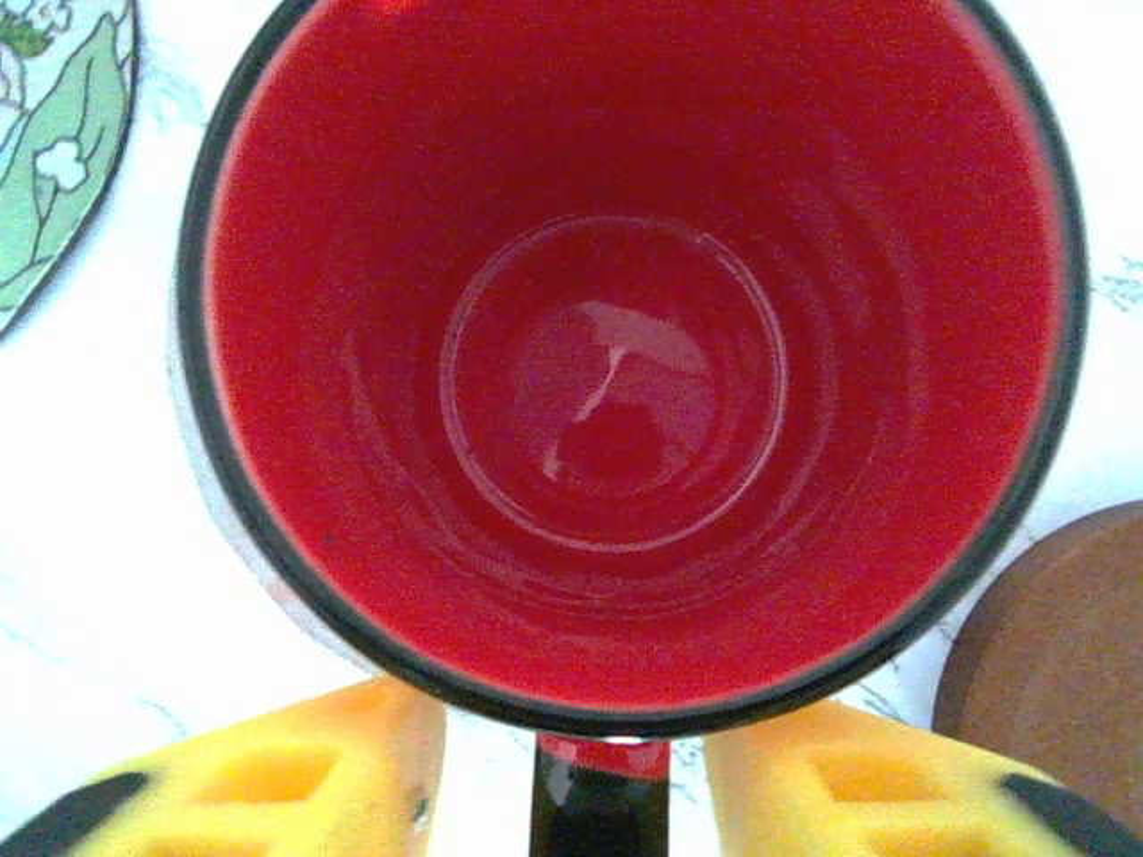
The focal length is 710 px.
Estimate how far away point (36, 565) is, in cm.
15.9
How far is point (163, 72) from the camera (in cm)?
16.4
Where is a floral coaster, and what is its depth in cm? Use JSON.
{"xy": [65, 49], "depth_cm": 16.3}
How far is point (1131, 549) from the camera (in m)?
0.138
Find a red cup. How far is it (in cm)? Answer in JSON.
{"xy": [633, 340], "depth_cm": 14.9}
